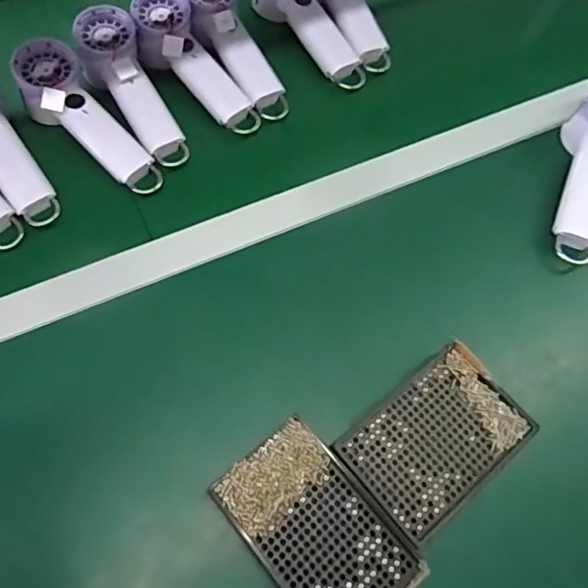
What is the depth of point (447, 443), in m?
0.414
